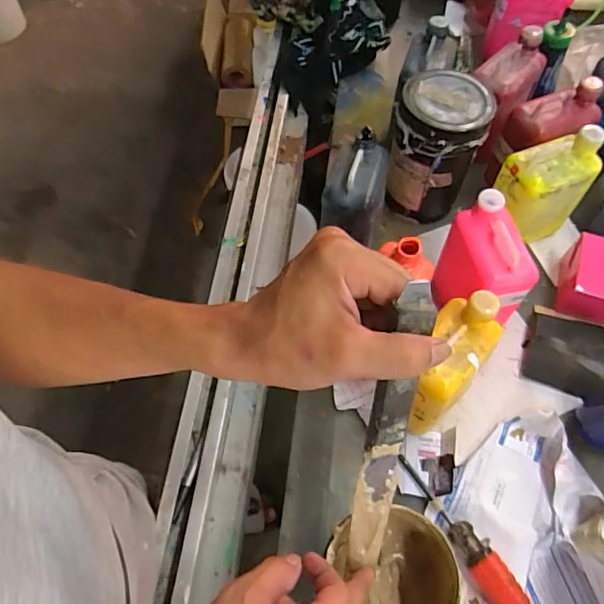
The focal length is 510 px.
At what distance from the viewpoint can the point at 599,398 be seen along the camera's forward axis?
57.9 centimetres

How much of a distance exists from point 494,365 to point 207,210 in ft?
3.81

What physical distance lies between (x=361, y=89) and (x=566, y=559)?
0.72 metres

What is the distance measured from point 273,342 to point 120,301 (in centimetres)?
11.4

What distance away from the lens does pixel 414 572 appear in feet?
1.43

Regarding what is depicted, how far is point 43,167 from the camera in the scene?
69.15 inches

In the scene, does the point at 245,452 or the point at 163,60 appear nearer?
the point at 245,452

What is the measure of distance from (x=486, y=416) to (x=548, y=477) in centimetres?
8.6

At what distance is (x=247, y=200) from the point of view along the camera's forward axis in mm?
739

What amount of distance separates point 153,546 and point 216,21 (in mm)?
1792

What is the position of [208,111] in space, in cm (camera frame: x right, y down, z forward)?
(-32.8, -66.7, 179.3)

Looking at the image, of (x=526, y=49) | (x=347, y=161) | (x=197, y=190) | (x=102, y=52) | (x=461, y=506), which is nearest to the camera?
(x=461, y=506)

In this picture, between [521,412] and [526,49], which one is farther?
[526,49]

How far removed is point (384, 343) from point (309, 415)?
361mm

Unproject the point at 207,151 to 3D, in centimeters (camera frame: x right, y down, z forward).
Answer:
(-32.9, -52.6, 178.5)

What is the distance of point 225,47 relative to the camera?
173.5 centimetres

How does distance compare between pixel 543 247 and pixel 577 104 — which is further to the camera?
pixel 543 247

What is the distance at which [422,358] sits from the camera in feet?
0.84

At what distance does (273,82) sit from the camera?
84.6cm

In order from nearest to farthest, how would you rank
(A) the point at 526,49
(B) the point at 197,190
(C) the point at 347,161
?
(C) the point at 347,161
(A) the point at 526,49
(B) the point at 197,190

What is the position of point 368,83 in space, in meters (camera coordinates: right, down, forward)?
(0.112, -0.367, 0.863)

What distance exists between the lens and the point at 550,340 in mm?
602

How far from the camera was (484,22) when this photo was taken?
0.92 metres
